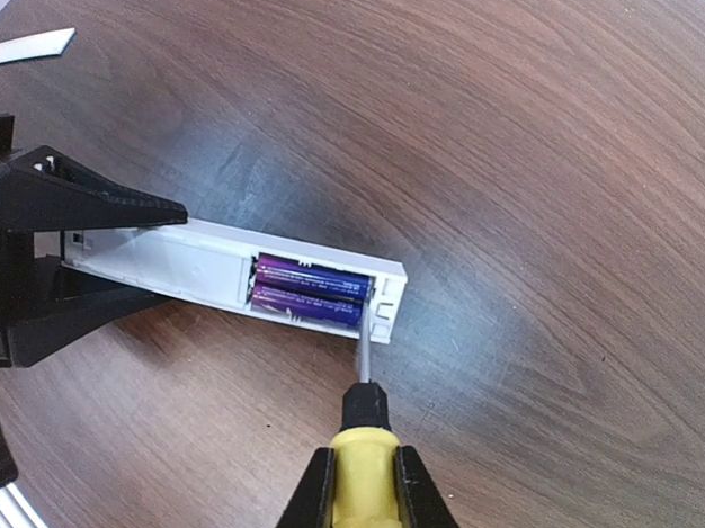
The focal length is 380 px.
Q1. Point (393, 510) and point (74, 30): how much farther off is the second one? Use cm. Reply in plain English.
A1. About 16.7 cm further away.

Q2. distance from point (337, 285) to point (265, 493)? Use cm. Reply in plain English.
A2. Close to 10.9 cm.

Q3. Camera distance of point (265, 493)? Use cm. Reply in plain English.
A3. It's 15.7 cm away.

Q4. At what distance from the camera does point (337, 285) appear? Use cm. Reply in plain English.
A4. Approximately 14.3 cm.

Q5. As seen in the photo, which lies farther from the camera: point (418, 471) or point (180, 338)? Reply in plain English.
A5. Farther: point (180, 338)

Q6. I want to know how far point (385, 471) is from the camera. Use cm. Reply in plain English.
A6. Around 7.8 cm.

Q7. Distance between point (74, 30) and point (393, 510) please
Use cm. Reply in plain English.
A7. Around 39.5 cm, point to point.

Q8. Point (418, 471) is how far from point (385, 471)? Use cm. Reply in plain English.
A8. It comes to 0.8 cm.

